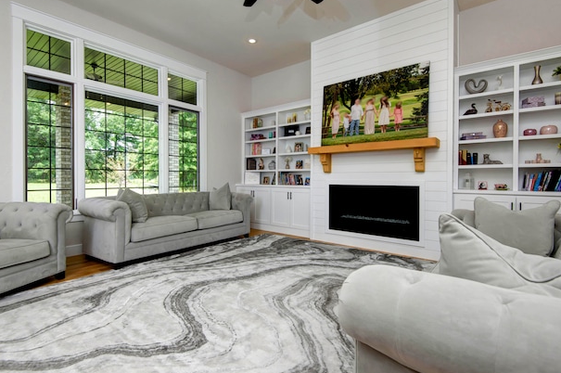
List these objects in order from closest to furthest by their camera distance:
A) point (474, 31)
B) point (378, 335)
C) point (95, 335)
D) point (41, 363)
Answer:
point (378, 335) < point (41, 363) < point (95, 335) < point (474, 31)

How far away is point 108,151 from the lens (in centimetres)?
437

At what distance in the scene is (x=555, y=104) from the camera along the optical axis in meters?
3.32

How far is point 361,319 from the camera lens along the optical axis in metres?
0.80

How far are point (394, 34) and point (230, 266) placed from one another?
12.7ft

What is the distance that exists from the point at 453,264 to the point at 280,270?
2.48 m

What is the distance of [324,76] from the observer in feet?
15.9

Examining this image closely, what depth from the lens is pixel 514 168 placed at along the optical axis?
3.43 metres

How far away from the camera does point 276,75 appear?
245 inches

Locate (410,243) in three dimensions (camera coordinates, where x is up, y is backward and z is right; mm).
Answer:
(-790, -4036, 1799)

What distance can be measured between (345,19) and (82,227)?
15.6 ft

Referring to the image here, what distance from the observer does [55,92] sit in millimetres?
3826

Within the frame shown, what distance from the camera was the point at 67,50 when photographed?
12.7 ft

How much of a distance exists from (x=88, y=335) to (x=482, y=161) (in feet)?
14.8

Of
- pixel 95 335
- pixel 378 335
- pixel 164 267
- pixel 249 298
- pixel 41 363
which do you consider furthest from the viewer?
pixel 164 267

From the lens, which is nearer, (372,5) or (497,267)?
(497,267)

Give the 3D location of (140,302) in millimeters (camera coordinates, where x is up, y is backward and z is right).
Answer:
(-957, -2396, -1152)

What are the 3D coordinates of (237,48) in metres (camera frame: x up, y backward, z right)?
(2.48, -5.19, -0.77)

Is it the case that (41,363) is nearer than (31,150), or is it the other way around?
(41,363)

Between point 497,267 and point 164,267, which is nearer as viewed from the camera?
point 497,267

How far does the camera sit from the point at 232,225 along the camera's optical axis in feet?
15.7

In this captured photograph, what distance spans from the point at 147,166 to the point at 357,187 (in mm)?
3467

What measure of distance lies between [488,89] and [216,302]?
4.17 m
